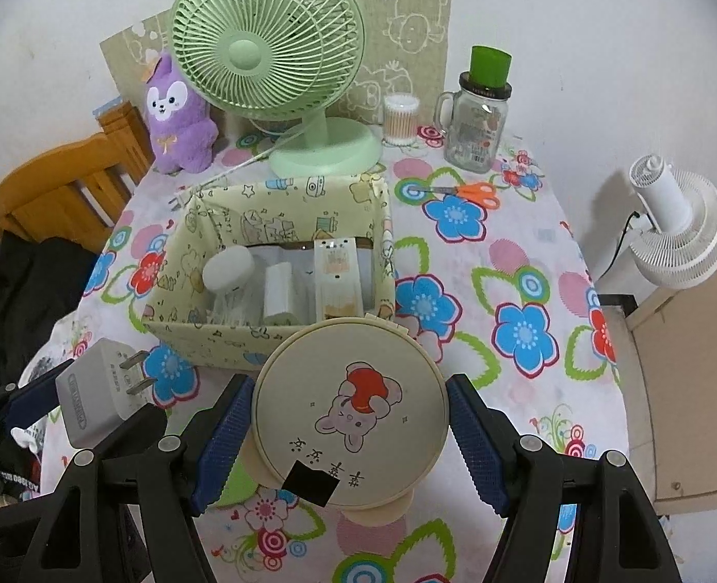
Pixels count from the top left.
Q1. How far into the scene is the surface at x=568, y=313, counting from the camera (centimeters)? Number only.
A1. 30.2

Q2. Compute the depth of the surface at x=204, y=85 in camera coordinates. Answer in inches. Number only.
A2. 10.3

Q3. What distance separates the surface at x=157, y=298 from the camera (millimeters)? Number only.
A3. 222

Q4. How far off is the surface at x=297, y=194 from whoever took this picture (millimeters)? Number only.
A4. 284

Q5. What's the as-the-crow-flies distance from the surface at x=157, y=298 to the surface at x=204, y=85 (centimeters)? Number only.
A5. 23.4

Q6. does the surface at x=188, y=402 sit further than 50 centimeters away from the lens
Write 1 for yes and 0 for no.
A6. 0

